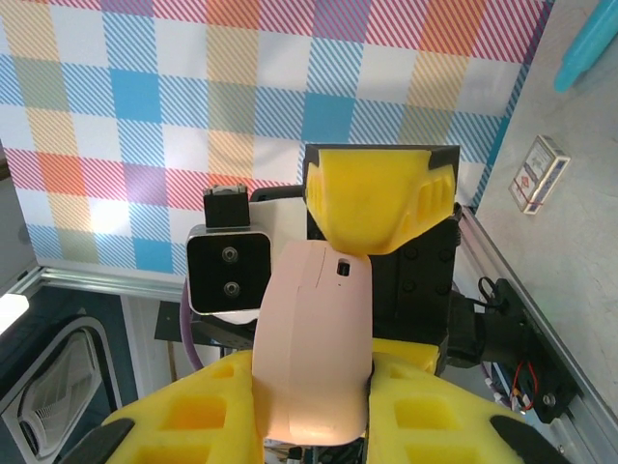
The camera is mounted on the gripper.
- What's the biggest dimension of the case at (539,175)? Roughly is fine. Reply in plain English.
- It's about 9 cm long.
